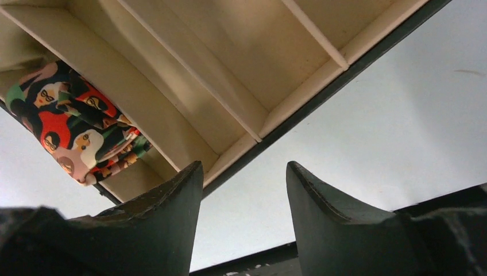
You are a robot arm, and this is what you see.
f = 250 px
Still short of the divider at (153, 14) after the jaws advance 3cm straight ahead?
yes
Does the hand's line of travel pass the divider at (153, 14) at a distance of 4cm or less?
no
